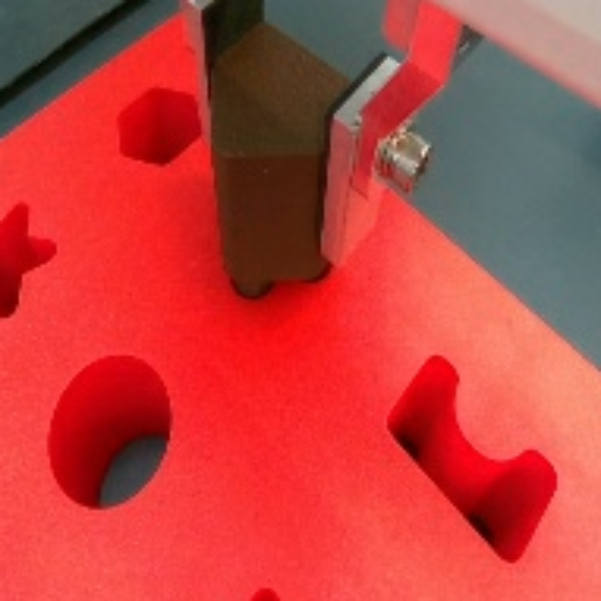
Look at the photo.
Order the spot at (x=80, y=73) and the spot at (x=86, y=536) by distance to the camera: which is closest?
the spot at (x=86, y=536)
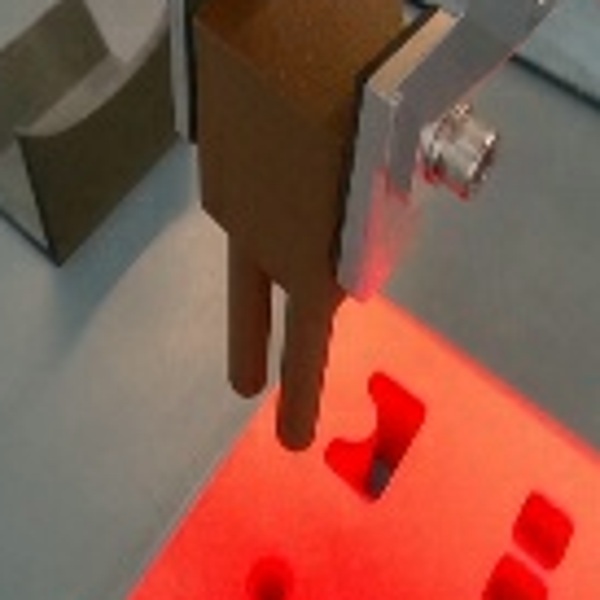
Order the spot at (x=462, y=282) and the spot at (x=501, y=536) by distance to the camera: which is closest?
the spot at (x=501, y=536)
